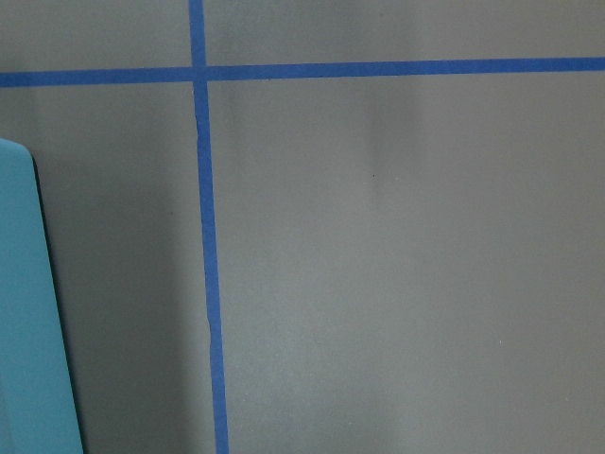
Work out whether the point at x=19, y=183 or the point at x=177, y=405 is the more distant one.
the point at x=177, y=405
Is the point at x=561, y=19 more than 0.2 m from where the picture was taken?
yep
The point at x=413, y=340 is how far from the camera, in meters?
0.352 m
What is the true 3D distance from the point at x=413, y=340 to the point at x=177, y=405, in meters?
0.196 m
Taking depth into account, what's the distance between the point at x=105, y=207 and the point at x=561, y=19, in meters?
0.372 m
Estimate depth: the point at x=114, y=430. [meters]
0.346 m
